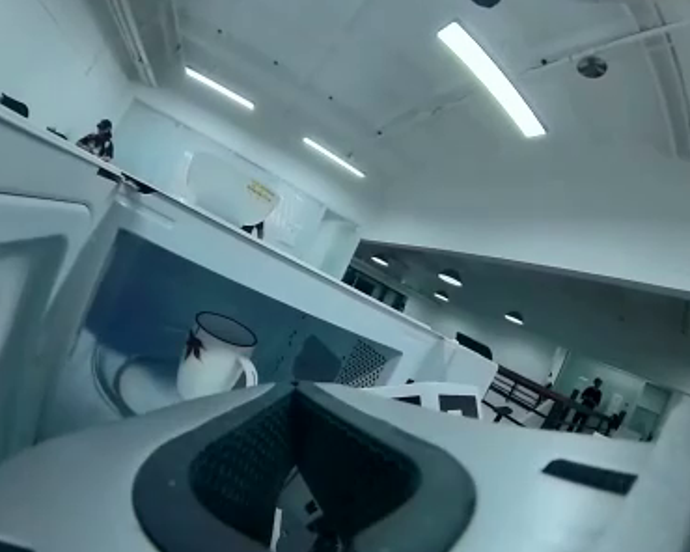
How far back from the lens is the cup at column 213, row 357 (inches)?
about 9.9 in
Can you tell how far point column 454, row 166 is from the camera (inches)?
about 159.8 in
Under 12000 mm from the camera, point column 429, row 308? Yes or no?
yes
